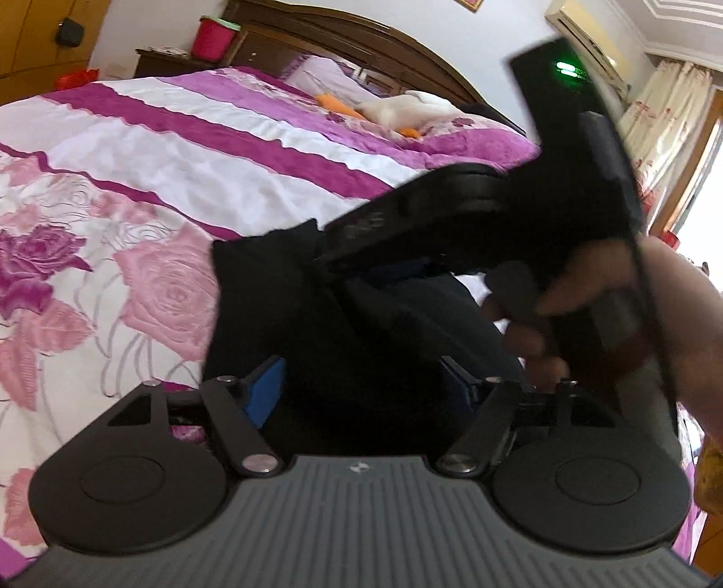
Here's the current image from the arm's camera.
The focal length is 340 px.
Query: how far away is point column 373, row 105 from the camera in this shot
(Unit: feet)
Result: Maybe 4.8 feet.
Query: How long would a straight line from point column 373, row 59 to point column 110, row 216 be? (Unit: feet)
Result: Estimated: 6.6 feet.
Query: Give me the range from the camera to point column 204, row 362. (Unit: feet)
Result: It's about 0.5 feet away.
